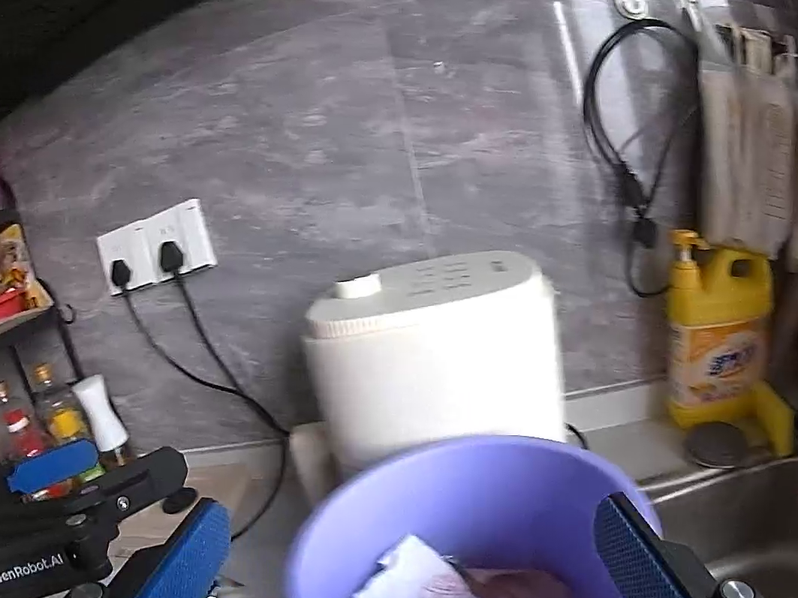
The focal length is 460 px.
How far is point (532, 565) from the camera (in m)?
0.318
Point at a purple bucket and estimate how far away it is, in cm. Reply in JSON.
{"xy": [516, 503], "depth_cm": 30.8}
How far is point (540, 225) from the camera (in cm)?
49.1
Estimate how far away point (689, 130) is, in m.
0.423
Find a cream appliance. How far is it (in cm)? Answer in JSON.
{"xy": [441, 347], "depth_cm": 30.4}
